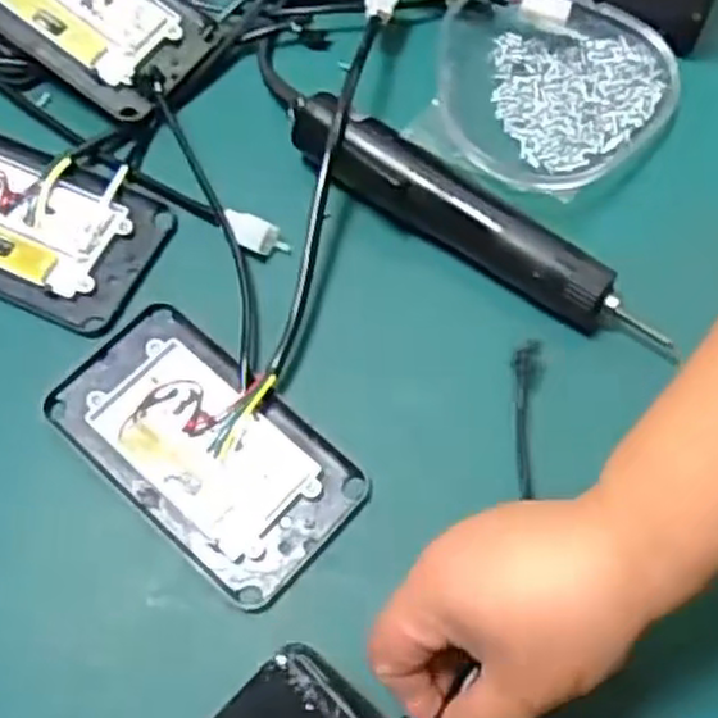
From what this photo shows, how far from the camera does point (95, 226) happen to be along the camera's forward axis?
0.55 m

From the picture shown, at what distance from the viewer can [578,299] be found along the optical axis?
0.50 m

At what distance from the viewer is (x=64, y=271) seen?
0.54 meters

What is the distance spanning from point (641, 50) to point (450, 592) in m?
0.38

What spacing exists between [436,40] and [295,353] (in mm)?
233

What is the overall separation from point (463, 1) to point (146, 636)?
0.41m

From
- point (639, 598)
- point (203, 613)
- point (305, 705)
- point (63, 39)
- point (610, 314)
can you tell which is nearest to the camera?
point (639, 598)

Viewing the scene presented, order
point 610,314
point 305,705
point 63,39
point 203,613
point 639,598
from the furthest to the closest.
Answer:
point 63,39 → point 610,314 → point 203,613 → point 305,705 → point 639,598

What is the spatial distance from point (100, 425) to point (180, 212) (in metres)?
0.13

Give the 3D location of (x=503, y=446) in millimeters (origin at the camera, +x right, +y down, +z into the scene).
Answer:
(75, 45, 501)

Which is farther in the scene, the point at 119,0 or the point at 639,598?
the point at 119,0

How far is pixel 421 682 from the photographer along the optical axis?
379 millimetres

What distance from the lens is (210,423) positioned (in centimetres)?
49.3

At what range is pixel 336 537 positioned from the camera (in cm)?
47.5

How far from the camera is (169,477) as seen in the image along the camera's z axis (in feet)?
1.59

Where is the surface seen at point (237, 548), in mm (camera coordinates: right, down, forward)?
(-58, 90, 469)

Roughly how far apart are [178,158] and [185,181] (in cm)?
1.5

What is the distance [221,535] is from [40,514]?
9.9cm

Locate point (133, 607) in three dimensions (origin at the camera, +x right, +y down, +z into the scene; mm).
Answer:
(-108, 119, 472)

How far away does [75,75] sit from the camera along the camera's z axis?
572mm

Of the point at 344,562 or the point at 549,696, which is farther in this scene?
the point at 344,562

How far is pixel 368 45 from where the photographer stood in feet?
1.97

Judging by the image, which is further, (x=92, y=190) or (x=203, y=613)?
(x=92, y=190)
